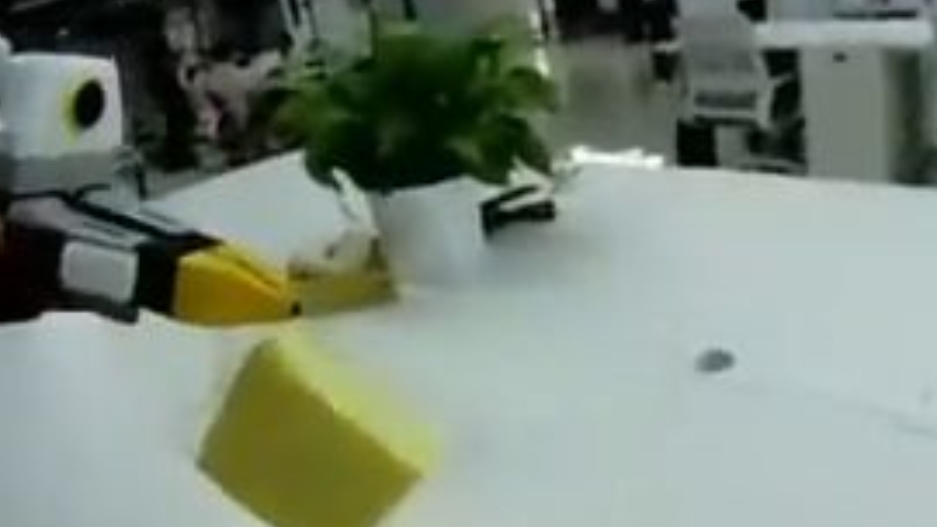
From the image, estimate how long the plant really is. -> 34.1 cm.
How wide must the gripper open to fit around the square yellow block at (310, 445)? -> 8.5 cm.
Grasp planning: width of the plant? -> 19.4 cm.
